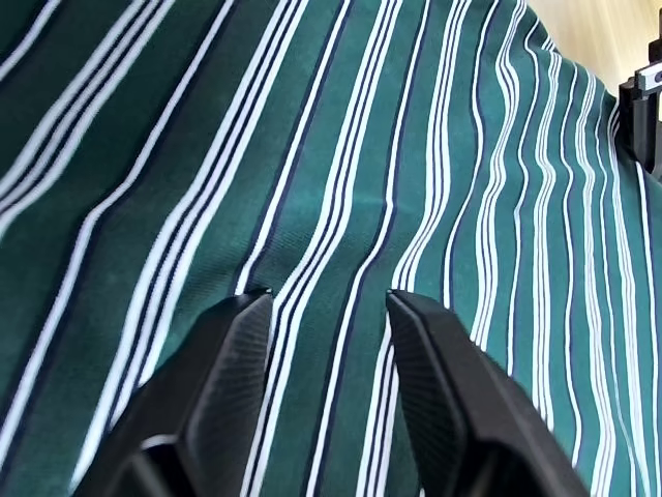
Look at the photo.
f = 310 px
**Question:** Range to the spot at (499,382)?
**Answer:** Approx. 6.0 cm

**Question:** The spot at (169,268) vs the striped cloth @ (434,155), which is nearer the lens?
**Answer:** The spot at (169,268)

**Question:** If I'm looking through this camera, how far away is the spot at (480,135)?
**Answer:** Approx. 17.2 cm

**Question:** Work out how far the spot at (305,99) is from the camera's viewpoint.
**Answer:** Approx. 13.0 cm

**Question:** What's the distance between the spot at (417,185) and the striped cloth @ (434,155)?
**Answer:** Approx. 2.2 cm

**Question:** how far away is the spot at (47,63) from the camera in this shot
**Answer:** Approx. 9.4 cm

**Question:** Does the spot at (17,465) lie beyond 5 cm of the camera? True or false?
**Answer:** True

